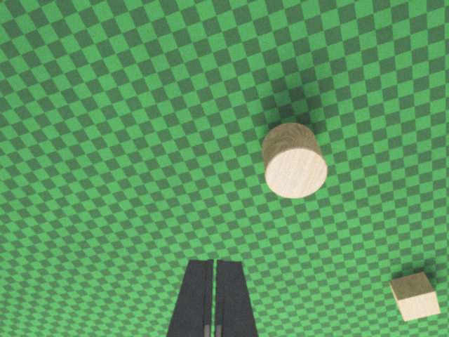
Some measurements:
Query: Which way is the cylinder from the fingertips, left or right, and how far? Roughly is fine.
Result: 51 millimeters right
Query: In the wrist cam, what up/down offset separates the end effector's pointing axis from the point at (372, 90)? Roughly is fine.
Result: 7 millimeters up
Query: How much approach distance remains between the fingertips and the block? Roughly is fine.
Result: roughly 145 millimeters
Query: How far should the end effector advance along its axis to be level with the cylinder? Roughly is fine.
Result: roughly 129 millimeters
